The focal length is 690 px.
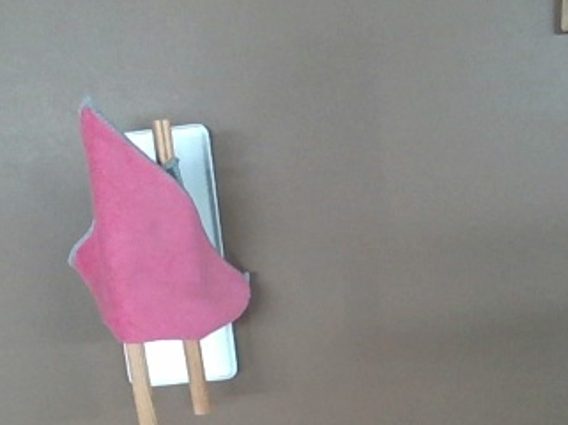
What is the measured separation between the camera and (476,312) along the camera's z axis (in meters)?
0.652

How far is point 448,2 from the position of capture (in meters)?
0.632

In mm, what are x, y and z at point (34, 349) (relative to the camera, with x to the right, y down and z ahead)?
(-244, 134, 651)

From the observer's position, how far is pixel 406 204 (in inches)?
25.36

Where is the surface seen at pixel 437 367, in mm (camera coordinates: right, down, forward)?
(148, 150, 655)

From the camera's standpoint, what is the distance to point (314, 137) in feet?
2.098

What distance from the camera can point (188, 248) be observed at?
53.9 cm

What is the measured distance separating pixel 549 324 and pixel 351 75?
0.982ft

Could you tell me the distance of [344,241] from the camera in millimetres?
646

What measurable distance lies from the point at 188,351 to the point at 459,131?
0.313 meters

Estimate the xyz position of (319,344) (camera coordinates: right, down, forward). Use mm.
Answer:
(34, 127, 653)

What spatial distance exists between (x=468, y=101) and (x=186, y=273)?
29.9 centimetres

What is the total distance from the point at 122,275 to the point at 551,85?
1.354ft

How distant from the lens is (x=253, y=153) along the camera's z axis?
2.100 ft

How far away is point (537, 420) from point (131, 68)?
0.510m

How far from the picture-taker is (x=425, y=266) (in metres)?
0.648

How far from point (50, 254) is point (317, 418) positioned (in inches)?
11.94

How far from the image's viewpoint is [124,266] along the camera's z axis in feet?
1.671
